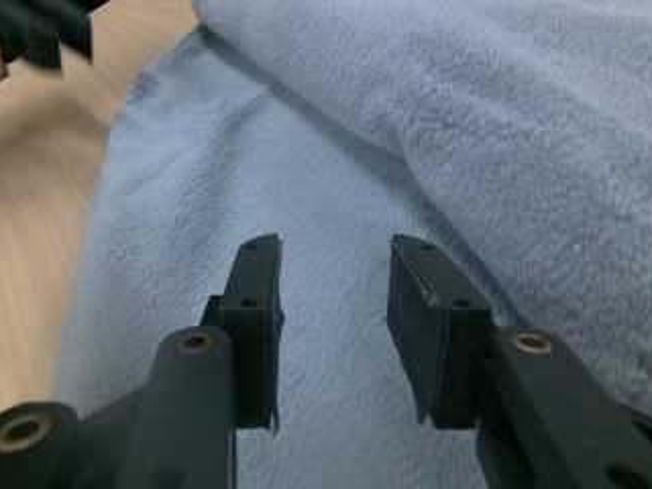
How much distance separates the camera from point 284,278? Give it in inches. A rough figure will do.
Roughly 7 in.

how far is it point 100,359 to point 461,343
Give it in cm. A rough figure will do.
Roughly 15 cm.

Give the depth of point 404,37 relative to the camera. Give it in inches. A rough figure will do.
Roughly 7 in.

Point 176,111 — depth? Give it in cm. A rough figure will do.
Roughly 28 cm.

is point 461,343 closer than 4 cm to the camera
No.

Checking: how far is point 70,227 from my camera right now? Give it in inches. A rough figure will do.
Roughly 10 in.

